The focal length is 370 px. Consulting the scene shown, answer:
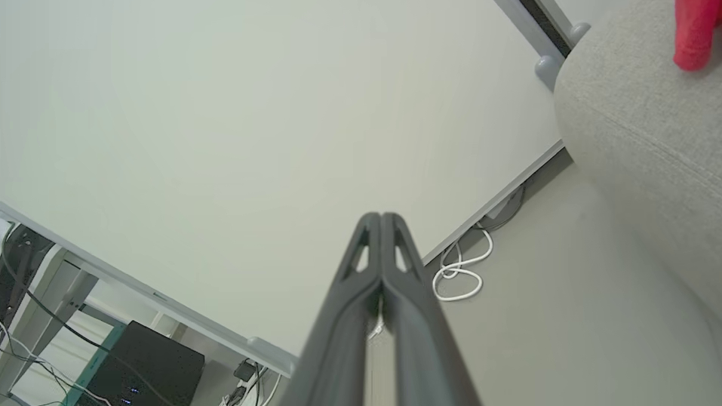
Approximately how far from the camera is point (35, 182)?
778 mm

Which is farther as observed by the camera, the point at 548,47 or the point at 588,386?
the point at 548,47

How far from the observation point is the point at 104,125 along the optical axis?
28.38 inches

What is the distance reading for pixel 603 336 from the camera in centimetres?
52.3

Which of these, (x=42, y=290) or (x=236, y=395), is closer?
(x=42, y=290)

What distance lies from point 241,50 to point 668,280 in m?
0.769

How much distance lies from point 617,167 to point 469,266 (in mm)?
580

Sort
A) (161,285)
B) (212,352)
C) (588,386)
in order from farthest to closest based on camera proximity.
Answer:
(212,352)
(161,285)
(588,386)

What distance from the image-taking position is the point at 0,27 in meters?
0.633

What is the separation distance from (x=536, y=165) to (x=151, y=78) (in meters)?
0.772

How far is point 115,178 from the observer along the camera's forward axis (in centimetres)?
77.6

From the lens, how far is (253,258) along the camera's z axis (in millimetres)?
880

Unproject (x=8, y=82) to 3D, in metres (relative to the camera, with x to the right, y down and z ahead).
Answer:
(-0.642, -0.219, 0.680)

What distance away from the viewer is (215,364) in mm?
2062

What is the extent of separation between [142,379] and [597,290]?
208.4cm

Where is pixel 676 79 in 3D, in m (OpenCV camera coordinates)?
(0.227, -0.089, 0.246)

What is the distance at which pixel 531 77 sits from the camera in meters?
0.683

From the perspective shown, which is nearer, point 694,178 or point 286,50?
point 694,178

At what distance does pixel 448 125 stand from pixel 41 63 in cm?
74.8

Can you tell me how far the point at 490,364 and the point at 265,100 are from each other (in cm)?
64.0

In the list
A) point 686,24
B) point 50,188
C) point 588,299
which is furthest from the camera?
point 50,188

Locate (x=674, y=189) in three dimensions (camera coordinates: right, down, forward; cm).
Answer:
(21.5, -0.9, 23.6)

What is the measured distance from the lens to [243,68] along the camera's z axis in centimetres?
67.2
